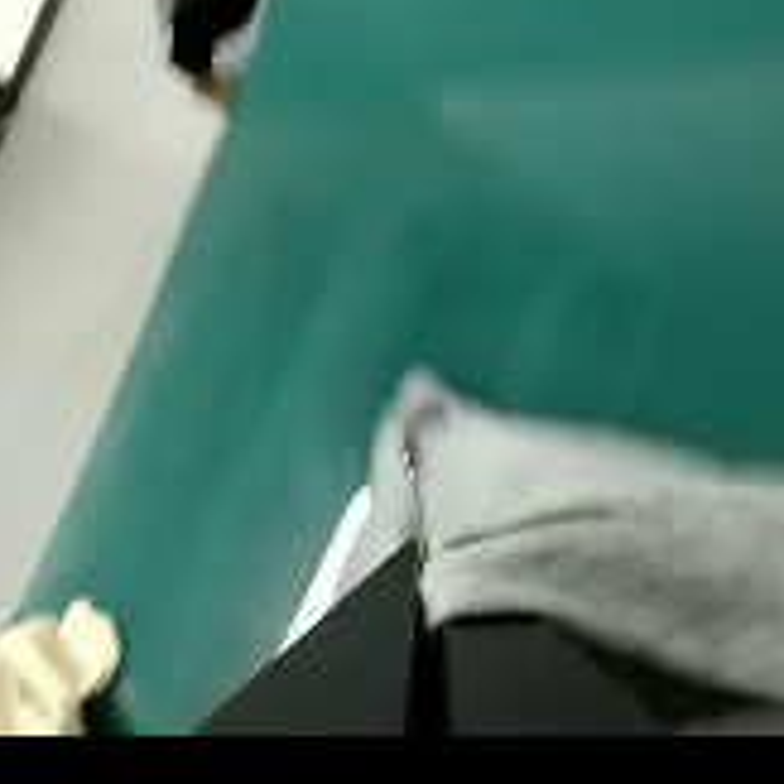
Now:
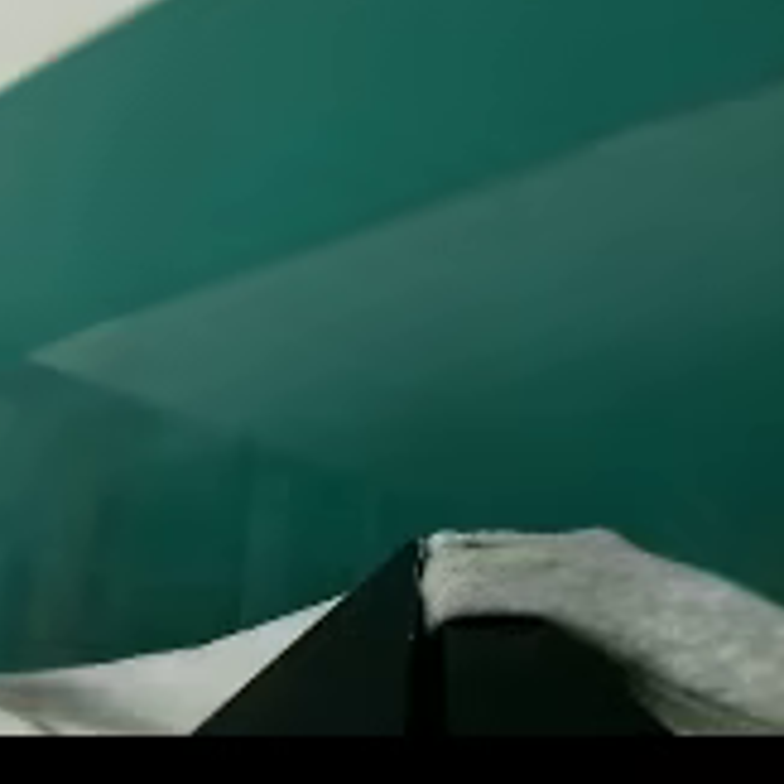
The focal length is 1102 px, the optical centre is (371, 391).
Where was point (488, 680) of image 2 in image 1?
on the gripper
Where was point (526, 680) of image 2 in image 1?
on the gripper
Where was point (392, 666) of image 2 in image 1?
on the gripper
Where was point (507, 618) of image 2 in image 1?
on the gripper
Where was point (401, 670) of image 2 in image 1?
on the gripper
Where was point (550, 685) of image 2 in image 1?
on the gripper
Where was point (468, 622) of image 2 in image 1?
on the gripper
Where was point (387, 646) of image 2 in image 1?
on the gripper
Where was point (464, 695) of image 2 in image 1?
on the gripper
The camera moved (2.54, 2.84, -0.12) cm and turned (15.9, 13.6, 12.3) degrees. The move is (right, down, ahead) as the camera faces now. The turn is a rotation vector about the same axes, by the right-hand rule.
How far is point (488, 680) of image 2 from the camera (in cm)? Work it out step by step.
In image 1: it moves with the camera, so can't triangulate
Depth by eye ~ 14.0 cm
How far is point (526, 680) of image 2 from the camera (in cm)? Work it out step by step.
In image 1: it moves with the camera, so can't triangulate
Depth by eye ~ 13.9 cm
